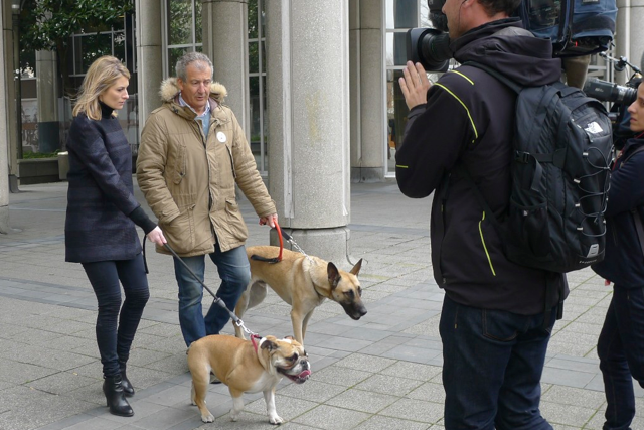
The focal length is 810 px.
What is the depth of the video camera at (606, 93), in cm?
395.5
